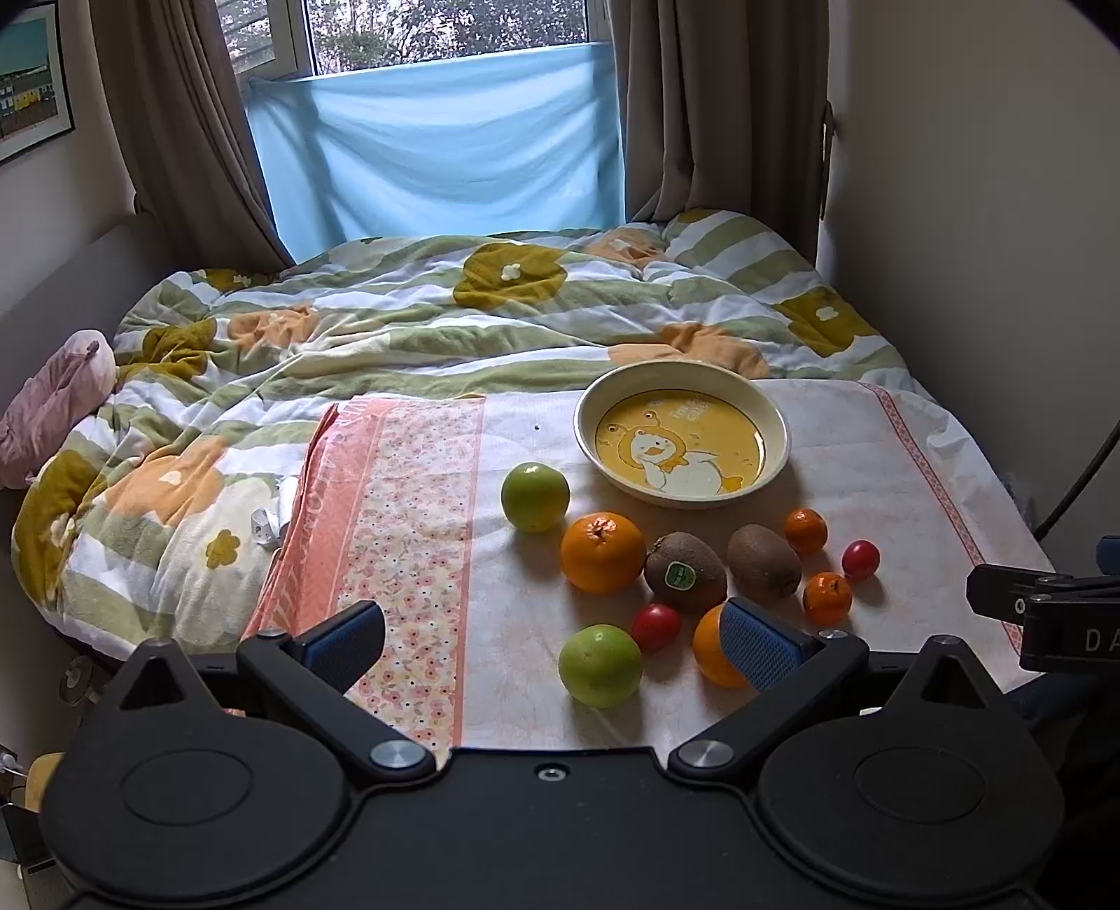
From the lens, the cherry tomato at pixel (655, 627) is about 33.8 cm away.
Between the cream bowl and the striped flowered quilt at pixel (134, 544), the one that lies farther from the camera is the striped flowered quilt.
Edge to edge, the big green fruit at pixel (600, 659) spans 5.1 cm.
